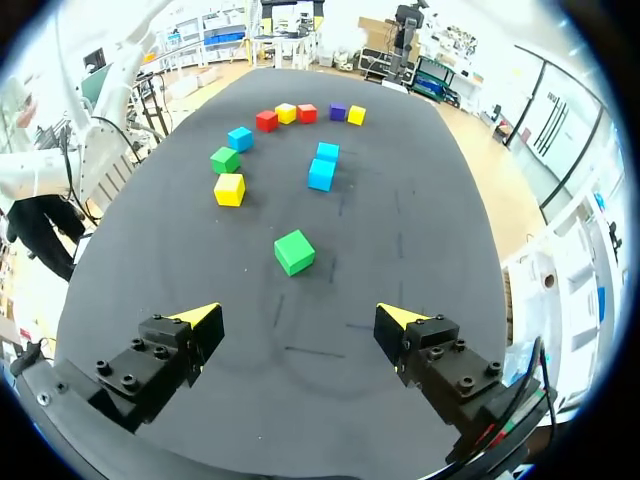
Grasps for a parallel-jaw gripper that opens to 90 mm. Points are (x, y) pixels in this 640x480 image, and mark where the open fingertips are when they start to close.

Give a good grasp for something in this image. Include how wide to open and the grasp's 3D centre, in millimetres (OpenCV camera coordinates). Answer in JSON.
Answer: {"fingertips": [[302, 175], [339, 183]], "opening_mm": 52, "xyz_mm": [21, -74, 288]}

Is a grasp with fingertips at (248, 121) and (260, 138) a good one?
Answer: No

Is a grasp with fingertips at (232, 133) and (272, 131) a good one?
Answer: No

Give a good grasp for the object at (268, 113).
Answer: [[248, 125], [286, 124]]

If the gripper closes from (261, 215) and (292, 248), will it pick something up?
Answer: No

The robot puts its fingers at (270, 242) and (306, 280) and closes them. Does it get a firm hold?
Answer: Yes

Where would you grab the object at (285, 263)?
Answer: [[273, 269], [313, 245]]

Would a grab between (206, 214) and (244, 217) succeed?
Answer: No

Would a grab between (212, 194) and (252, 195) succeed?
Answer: Yes

